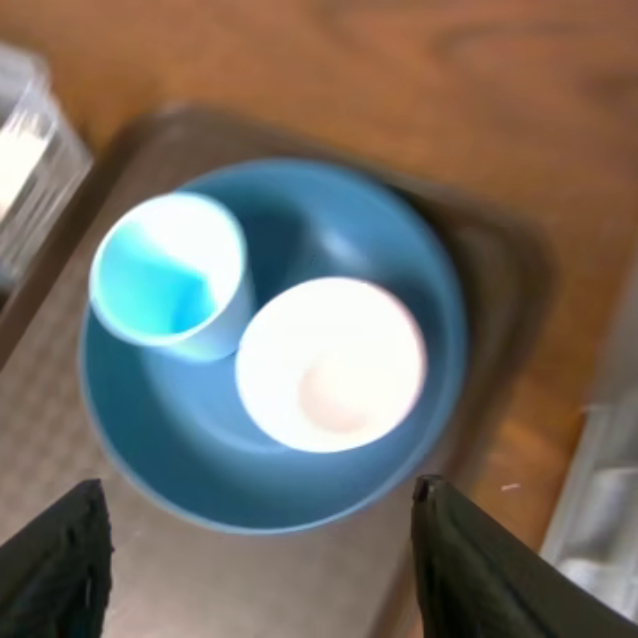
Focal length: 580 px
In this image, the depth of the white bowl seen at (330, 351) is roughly 26.6 cm.
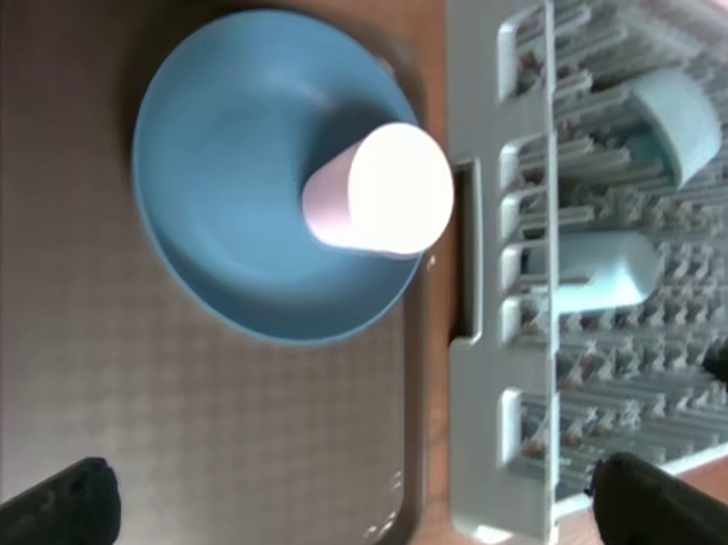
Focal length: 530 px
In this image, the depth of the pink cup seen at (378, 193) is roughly 30.7 cm.
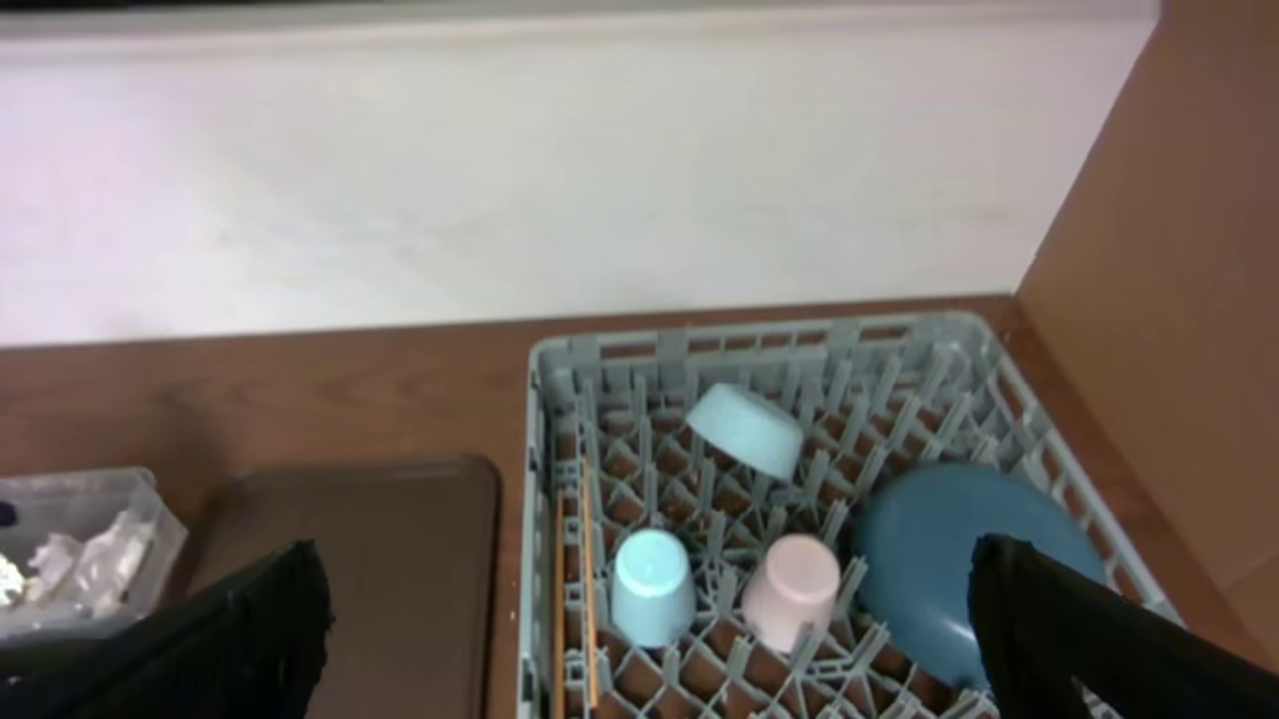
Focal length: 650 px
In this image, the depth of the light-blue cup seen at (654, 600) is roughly 49.3 cm.
